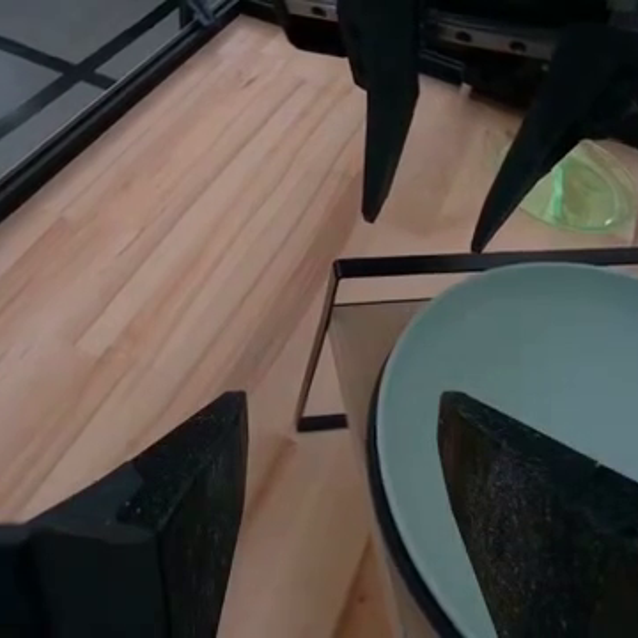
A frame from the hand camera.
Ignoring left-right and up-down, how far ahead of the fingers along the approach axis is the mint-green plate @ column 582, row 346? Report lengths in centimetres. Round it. 15 centimetres
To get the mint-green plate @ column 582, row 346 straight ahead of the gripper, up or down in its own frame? down
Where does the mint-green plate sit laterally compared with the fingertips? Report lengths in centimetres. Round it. 12 centimetres to the right
